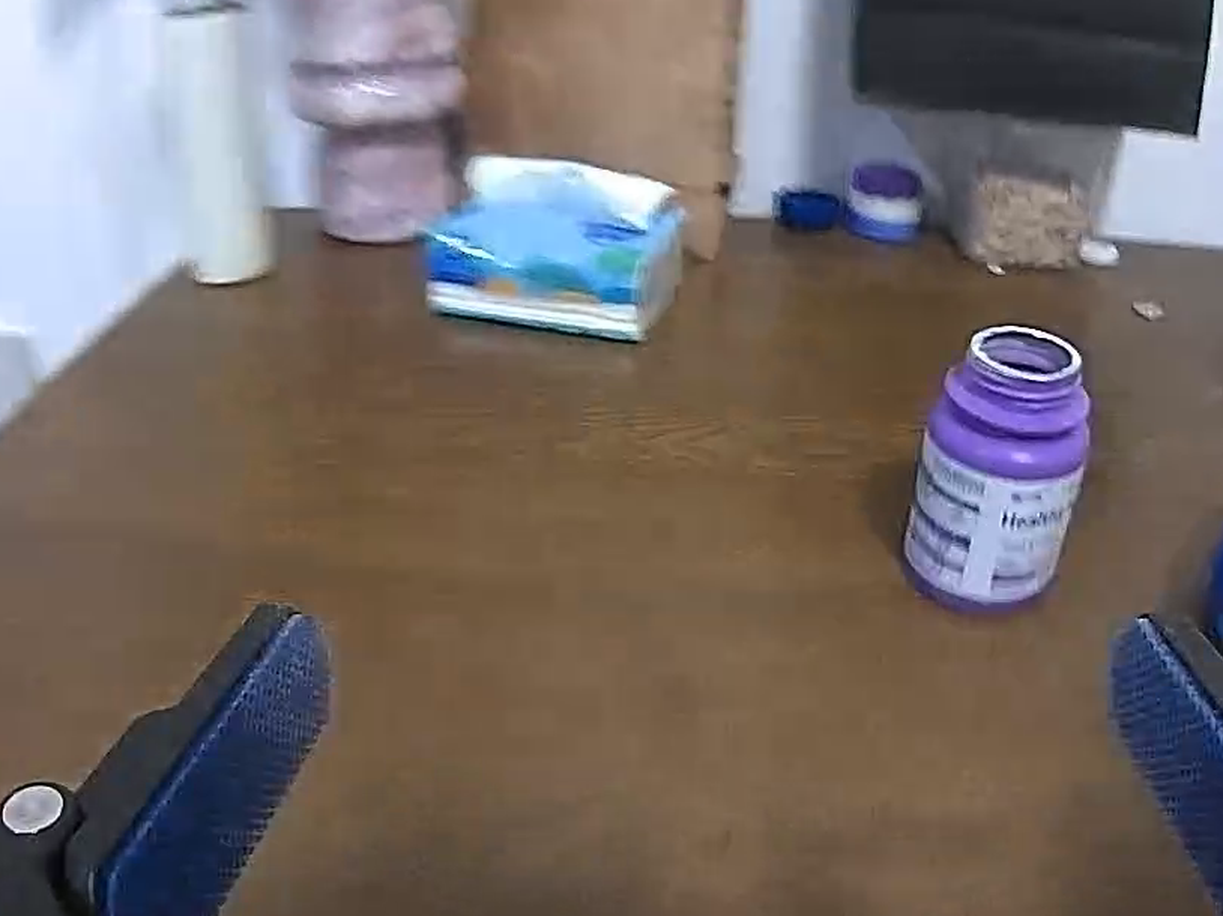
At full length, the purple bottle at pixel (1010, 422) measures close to 109 mm.
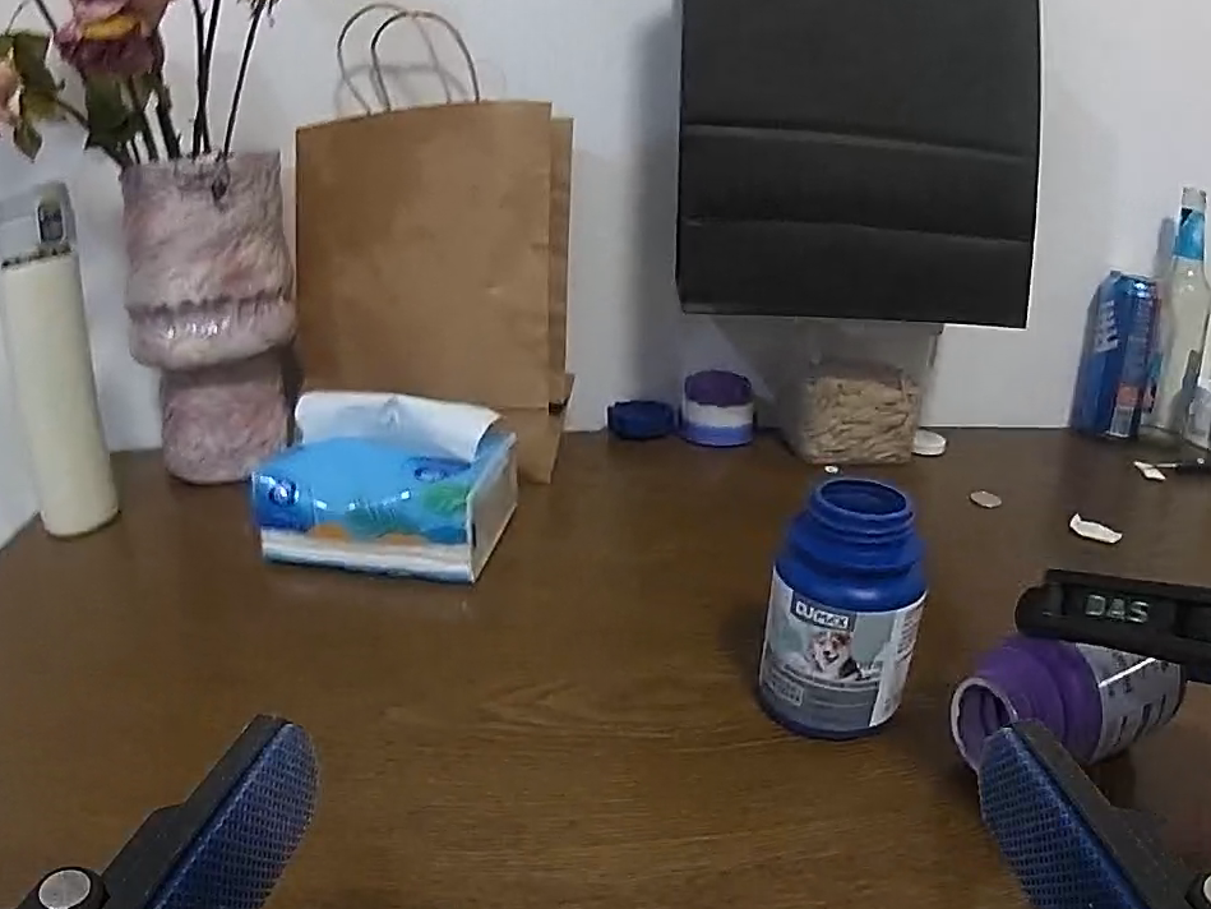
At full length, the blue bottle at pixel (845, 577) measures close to 106 mm.
